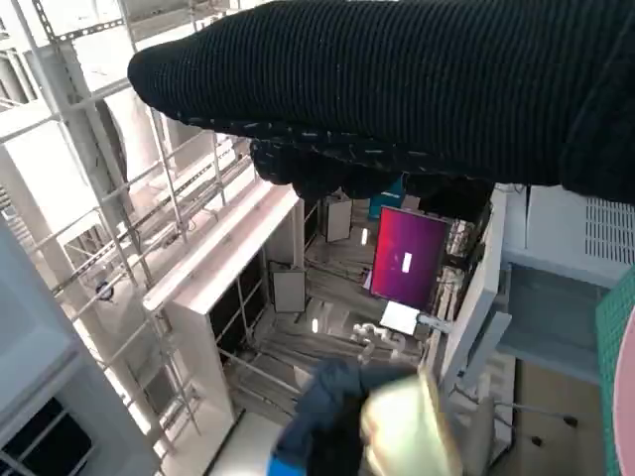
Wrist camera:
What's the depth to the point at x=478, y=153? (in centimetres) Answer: 6.1 centimetres
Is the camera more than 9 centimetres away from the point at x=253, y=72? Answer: no
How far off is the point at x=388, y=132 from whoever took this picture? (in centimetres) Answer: 6.6 centimetres
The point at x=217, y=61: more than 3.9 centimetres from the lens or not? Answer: yes
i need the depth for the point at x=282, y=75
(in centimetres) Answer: 6.8 centimetres
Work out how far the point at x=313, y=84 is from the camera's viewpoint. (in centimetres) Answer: 6.7 centimetres
